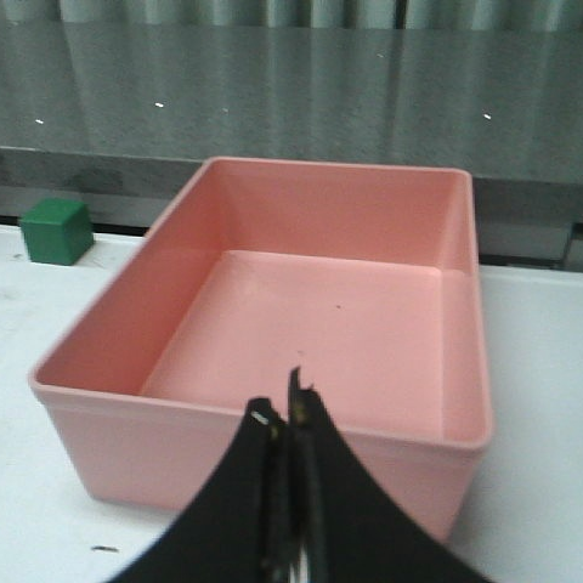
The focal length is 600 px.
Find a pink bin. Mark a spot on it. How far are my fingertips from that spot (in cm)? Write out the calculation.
Where the fingertips would meet: at (289, 441), depth ≈ 11.7 cm
Pink bin: at (335, 270), depth ≈ 57.8 cm
Forward = object depth - fingertip depth = 57.8 - 11.7 = 46.1 cm
Right of the fingertips ≈ 5.6 cm
Down from the fingertips ≈ -3.9 cm
Distance = √(forward² + right² + down²) = √(46.1² + 5.6² + (-3.9)²) = 46.6 cm
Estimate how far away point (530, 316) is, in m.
0.518
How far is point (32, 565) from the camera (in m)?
0.346
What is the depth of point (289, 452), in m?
0.097
